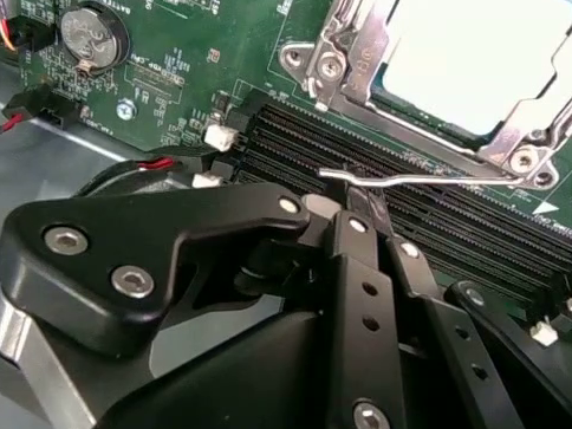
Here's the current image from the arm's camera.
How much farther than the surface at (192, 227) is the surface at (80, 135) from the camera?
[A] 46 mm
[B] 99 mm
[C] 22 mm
B
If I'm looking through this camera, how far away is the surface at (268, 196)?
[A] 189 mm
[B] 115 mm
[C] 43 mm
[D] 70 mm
B
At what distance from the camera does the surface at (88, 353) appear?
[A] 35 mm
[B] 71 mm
B
